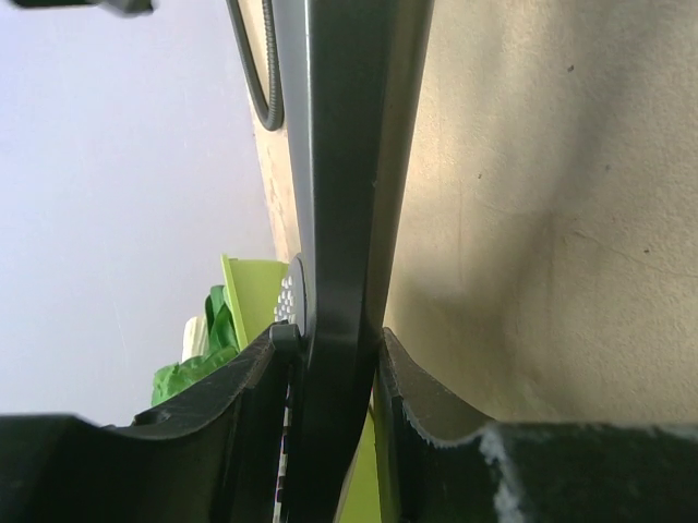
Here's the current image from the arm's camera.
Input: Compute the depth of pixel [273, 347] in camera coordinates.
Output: 0.118m
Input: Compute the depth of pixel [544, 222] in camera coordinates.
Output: 0.115m
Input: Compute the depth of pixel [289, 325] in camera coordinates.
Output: 0.131m
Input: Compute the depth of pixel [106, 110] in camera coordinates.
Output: 0.571m
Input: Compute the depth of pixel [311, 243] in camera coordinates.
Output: 0.086m
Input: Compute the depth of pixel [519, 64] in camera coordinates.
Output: 0.113m
